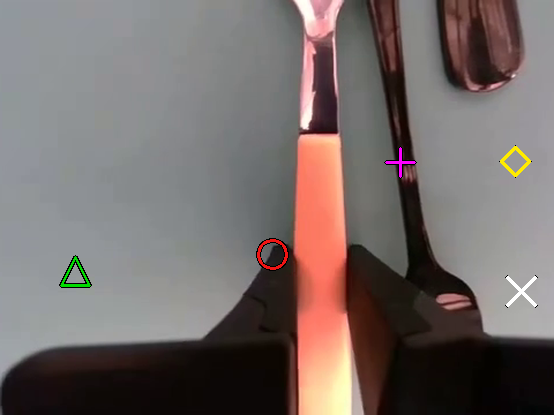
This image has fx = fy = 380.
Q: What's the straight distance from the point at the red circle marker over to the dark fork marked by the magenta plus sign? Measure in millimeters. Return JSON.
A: {"result_mm": 43}
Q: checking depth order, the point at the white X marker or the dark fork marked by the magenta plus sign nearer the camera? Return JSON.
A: {"result": "dark fork marked by the magenta plus sign"}
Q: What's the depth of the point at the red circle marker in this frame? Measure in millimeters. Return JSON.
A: {"result_mm": 101}
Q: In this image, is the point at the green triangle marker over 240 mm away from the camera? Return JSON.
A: {"result": false}
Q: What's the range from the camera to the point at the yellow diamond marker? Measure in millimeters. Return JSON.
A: {"result_mm": 106}
